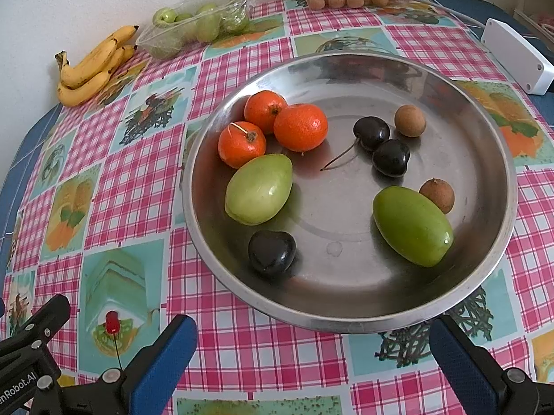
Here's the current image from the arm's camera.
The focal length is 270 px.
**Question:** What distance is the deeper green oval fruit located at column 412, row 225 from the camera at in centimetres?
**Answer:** 14.4

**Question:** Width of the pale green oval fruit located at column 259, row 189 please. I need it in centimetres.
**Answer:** 4.0

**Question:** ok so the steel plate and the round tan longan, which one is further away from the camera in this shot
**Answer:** round tan longan

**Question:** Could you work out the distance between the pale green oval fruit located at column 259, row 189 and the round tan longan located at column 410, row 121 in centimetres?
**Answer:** 12.5

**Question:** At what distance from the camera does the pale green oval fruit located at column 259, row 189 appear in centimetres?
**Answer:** 16.6

